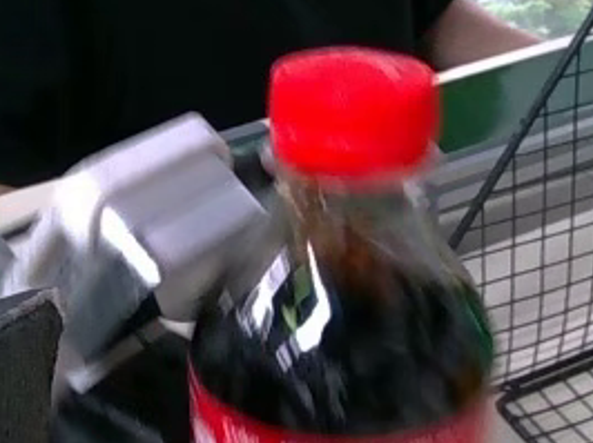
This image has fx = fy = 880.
- How much farther from the viewer is point [569, 417] than point [244, 426]?
- 17.3 centimeters farther.
- Would you say point [143, 241] lies more than 40 centimeters from where the camera is?
- No.
- dist point [244, 426] to point [143, 241]?
- About 4.6 centimeters apart.
- Tell me: point [288, 228] or point [128, 341], which is nearer the camera?
- I'd say point [288, 228].
- What's the distance from my viewpoint to point [455, 308]?
- Estimated at 17.7 centimeters.
- At what distance from the camera does point [123, 219] appear?
- About 19.1 centimeters.
